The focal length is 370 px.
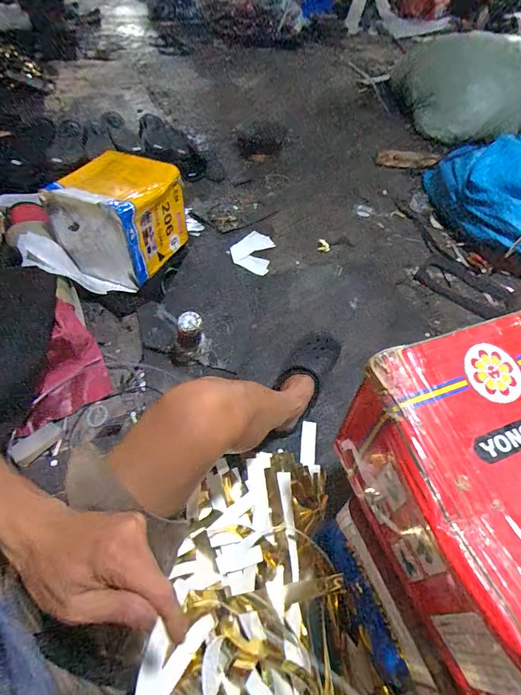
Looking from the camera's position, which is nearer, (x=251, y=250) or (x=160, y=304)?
(x=160, y=304)

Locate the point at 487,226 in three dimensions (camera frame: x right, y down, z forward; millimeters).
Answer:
(691, -367, 1117)

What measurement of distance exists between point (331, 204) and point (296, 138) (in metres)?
0.332

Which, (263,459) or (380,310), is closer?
(263,459)

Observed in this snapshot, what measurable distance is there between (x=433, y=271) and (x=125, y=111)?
156.6 centimetres

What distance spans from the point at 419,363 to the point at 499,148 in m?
1.108

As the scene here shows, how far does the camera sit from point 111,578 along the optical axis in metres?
0.258

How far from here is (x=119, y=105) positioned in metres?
1.738

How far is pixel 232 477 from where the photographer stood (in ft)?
2.507

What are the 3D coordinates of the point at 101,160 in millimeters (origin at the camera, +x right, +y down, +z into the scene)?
(-400, -471, 925)

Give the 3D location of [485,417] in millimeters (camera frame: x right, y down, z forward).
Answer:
(227, 71, 370)

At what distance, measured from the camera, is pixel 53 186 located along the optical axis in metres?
0.837

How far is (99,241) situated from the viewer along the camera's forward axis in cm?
90.5

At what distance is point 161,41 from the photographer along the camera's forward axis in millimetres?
2013

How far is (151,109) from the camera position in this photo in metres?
1.467

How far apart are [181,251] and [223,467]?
615mm

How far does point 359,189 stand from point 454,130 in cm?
58.6

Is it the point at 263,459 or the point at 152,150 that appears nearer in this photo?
the point at 263,459

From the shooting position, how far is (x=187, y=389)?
1.312 ft

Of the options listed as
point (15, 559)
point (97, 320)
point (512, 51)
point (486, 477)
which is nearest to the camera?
point (15, 559)

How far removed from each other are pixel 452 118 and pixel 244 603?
1.970 meters

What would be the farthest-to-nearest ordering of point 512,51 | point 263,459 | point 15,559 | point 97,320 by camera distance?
point 512,51 → point 97,320 → point 263,459 → point 15,559

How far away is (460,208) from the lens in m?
1.171
